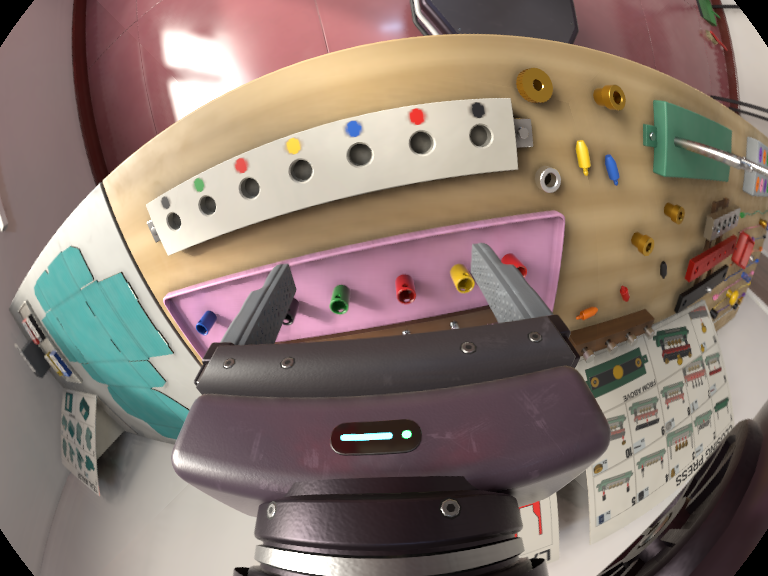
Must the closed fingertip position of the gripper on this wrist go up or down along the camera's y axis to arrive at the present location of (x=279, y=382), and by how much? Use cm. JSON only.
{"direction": "down", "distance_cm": 3.8}

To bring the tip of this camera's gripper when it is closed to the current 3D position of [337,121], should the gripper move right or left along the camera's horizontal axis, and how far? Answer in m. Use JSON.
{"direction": "left", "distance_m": 0.030}

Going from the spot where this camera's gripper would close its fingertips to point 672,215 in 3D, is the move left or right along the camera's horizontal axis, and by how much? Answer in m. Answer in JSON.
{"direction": "right", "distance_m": 0.344}

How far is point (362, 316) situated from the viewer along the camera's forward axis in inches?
10.35

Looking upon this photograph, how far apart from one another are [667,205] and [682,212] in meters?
0.02

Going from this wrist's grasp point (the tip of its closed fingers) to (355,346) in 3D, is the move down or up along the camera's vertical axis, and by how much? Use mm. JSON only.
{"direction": "down", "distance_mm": 29}

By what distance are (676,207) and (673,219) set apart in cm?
1.6

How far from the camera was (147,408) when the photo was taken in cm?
40.3

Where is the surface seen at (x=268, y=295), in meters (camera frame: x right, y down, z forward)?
(-0.059, 0.004, 0.130)

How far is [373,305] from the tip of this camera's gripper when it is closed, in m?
0.10

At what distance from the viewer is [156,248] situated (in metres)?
0.22

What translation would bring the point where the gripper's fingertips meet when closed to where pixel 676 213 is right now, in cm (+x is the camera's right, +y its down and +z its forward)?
(34.4, -7.4, 1.4)

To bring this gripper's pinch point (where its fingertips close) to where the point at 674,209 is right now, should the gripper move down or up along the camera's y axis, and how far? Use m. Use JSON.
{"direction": "up", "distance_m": 0.080}

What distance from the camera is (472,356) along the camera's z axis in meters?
0.07

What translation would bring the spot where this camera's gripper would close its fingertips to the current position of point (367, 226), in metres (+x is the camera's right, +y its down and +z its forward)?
(-0.012, -0.037, 0.055)

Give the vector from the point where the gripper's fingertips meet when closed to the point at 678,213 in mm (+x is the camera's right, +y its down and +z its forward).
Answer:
(346, -74, 12)

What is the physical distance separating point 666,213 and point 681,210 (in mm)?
23

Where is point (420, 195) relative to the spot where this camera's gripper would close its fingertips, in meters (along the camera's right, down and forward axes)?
(0.031, -0.060, 0.042)

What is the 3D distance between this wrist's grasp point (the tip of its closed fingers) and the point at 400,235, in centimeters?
6.3

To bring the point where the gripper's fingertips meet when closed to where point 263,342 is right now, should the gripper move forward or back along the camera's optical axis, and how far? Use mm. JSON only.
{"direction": "back", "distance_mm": 48}
